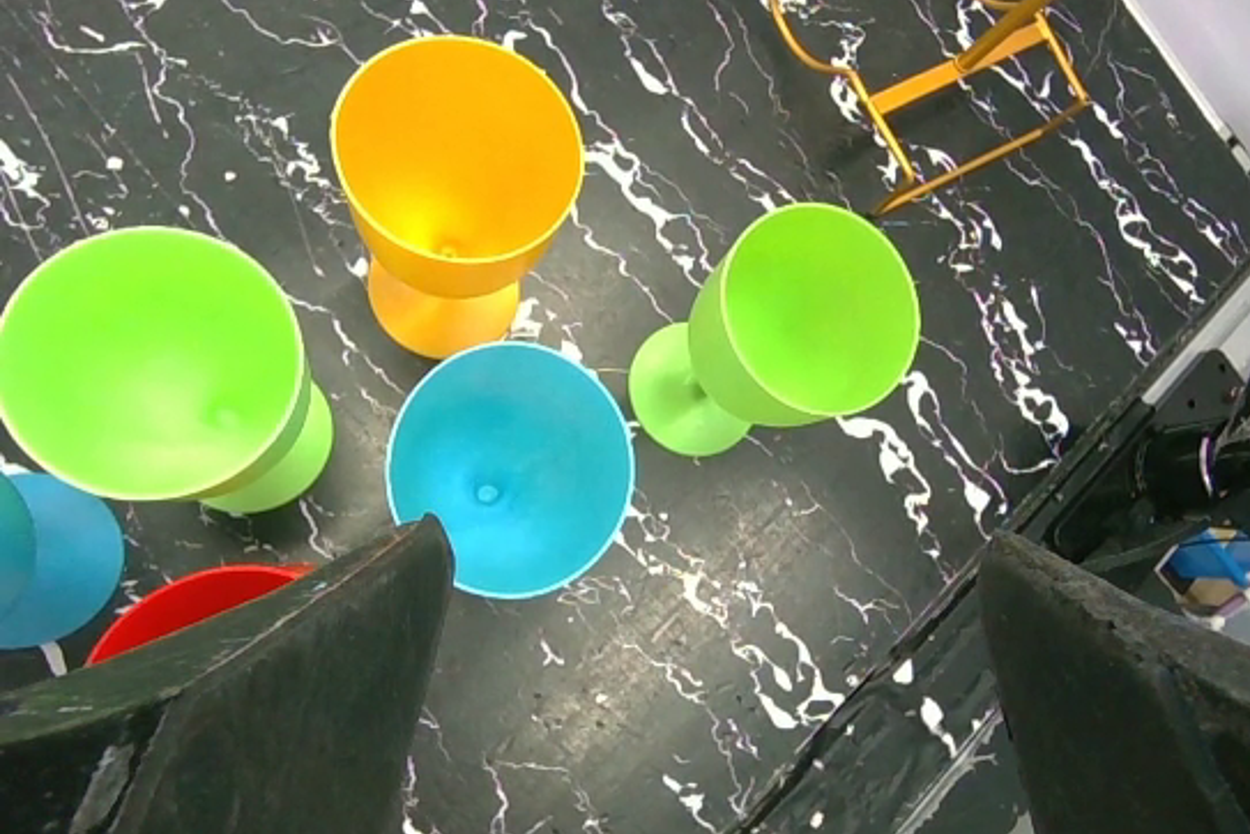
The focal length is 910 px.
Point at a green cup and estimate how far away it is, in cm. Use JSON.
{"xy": [799, 332], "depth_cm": 41.0}
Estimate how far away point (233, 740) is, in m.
0.085
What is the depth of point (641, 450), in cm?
48.2
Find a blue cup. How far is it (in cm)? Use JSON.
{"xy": [509, 445], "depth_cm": 38.4}
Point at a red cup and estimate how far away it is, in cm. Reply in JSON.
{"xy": [217, 590], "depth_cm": 27.0}
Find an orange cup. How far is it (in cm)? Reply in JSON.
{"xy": [456, 146], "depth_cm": 35.4}
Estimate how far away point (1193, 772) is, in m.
0.081
